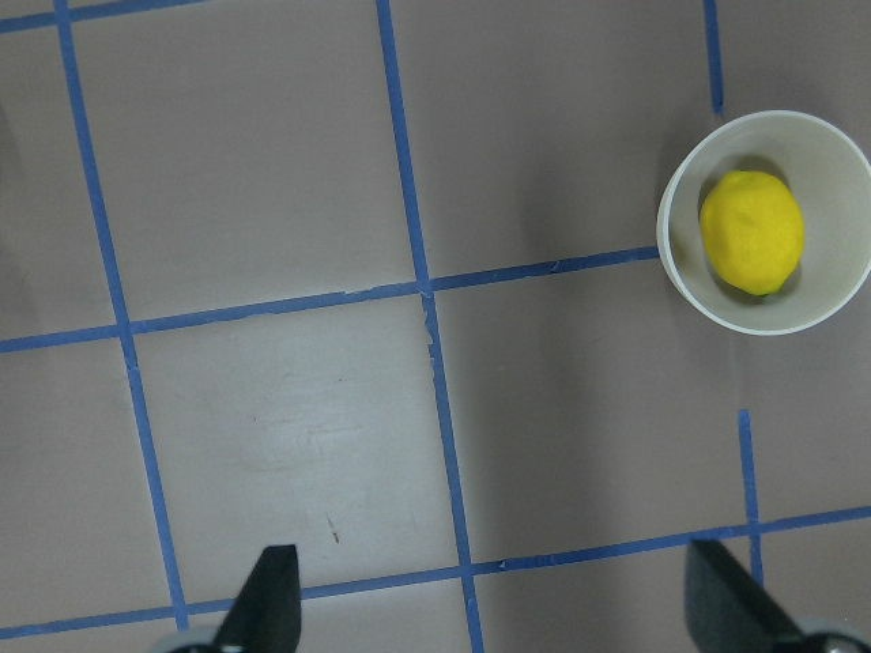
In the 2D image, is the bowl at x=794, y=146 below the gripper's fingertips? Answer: no
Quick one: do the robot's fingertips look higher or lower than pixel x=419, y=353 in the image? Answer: lower
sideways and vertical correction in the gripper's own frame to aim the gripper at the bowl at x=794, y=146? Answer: right by 24.0 cm, up by 15.5 cm
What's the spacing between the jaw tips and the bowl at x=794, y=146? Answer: roughly 42.5 cm
